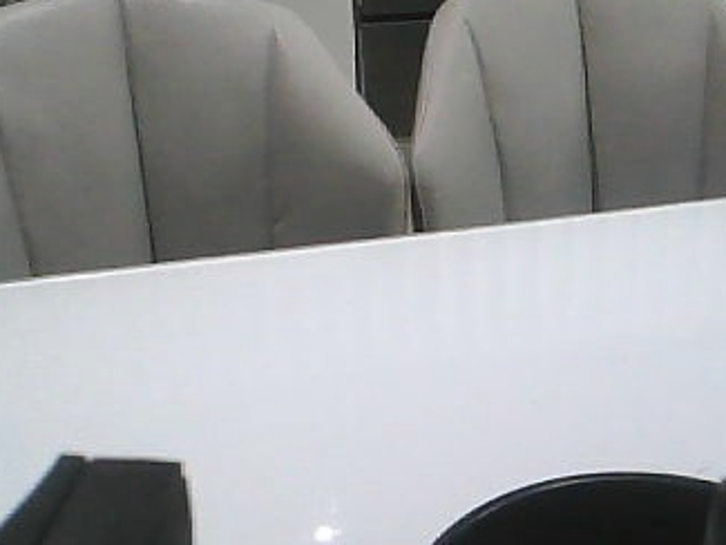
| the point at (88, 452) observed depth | 25 in |
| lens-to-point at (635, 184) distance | 49 in |
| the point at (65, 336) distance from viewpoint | 31 in |
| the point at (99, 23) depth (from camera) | 44 in |
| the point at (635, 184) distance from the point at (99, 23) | 24 in |
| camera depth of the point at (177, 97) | 44 in |
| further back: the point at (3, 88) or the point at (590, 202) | the point at (590, 202) |
